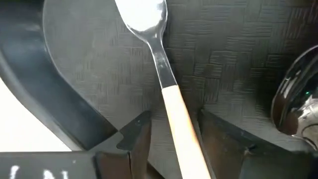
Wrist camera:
> Measure how far the fork near (171, 94) is from the gripper's fingertips.
2.3 cm.
